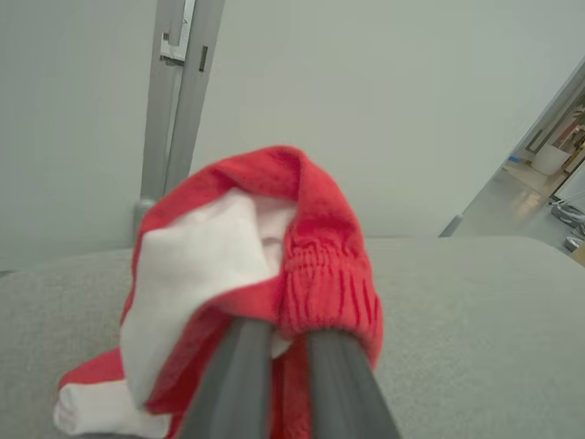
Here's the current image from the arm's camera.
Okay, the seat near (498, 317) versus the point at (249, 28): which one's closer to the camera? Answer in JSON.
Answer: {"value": "seat near (498, 317)"}
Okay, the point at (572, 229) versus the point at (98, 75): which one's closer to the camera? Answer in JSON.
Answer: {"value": "point at (98, 75)"}
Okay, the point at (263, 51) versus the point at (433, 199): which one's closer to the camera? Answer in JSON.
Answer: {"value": "point at (263, 51)"}
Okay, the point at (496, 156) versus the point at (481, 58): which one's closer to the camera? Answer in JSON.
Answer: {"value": "point at (481, 58)"}
